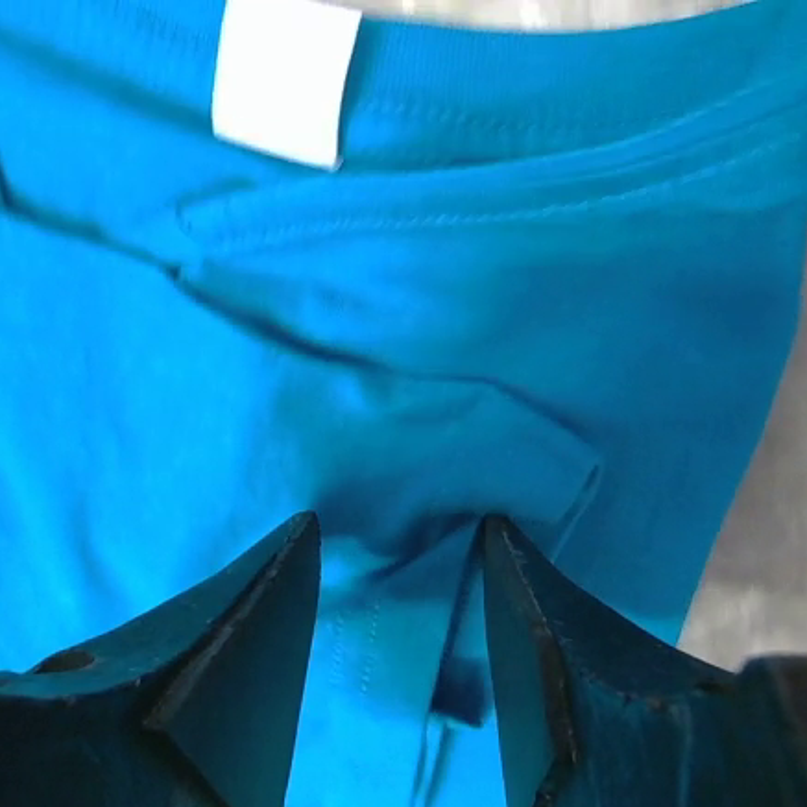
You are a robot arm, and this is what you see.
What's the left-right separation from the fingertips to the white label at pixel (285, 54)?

1.9 cm left

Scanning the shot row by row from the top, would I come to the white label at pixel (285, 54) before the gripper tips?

yes

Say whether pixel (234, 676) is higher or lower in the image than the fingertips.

lower

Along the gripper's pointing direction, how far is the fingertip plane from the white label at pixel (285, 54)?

about 5.1 cm

